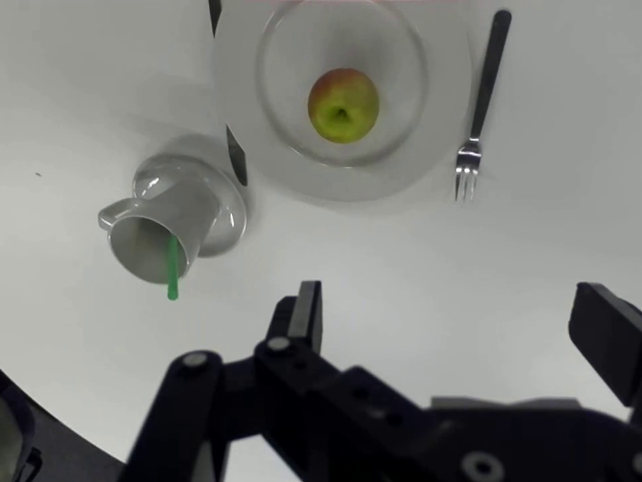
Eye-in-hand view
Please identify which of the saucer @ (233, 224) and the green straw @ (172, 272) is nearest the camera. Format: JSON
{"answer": "green straw"}
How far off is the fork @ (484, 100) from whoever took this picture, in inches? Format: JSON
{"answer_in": 17.7}
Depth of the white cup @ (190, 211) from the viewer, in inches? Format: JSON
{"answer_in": 20.2}
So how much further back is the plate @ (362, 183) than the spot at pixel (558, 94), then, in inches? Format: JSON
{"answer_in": 3.0}
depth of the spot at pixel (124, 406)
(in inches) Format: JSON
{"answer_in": 33.3}
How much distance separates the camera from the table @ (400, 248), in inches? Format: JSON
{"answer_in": 22.1}
